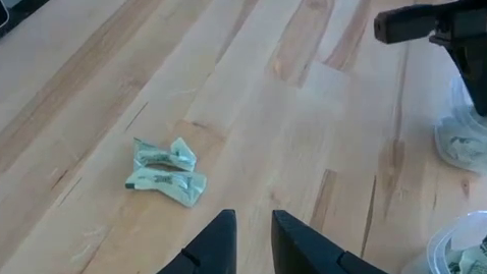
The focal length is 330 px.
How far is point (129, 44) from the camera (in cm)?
32.4
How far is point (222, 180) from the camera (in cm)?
26.4
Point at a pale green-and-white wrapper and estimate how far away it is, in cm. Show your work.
Location: (182, 184)
Opposite edges: (134, 171), (202, 193)
Size in the image = √((202 − 134)² + (193 − 171)²) = 71 px
Physical size ≈ 5.2 cm
Depth = focal length × physical size / size in the image = 330 × 5.2 / 71 = 24.2 cm
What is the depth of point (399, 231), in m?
0.27
